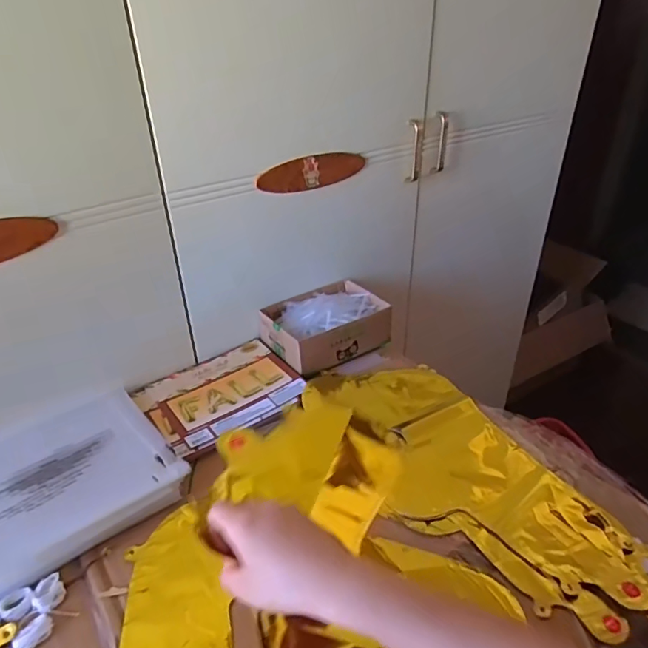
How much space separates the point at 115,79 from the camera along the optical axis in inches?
26.43

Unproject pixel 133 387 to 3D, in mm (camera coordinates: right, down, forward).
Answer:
(-282, 95, 730)

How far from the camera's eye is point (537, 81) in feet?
3.624

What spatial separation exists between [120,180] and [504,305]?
111.4cm

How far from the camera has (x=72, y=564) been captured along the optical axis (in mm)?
508

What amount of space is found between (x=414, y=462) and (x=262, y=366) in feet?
0.899

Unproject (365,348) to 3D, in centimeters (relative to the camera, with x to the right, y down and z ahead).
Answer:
(6.7, 3.9, 80.6)

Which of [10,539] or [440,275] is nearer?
[10,539]

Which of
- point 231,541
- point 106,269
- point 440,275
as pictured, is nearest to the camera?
point 231,541

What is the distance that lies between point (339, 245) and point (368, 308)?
139mm

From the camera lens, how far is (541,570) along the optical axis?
19.65 inches

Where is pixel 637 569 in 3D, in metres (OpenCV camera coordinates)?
(0.317, 0.249, 0.499)

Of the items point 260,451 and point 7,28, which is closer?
point 260,451

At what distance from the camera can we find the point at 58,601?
0.477 m

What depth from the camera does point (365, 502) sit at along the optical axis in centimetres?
45.0

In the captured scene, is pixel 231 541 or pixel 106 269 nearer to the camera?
pixel 231 541

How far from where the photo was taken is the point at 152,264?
2.237ft

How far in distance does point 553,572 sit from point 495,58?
110.1 centimetres

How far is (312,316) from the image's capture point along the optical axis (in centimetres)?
77.7

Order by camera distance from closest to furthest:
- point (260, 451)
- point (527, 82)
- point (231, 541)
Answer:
point (231, 541)
point (260, 451)
point (527, 82)

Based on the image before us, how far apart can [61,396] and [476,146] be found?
111.6 centimetres

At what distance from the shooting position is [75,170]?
67.8 cm

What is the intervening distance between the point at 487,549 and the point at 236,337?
0.475 meters
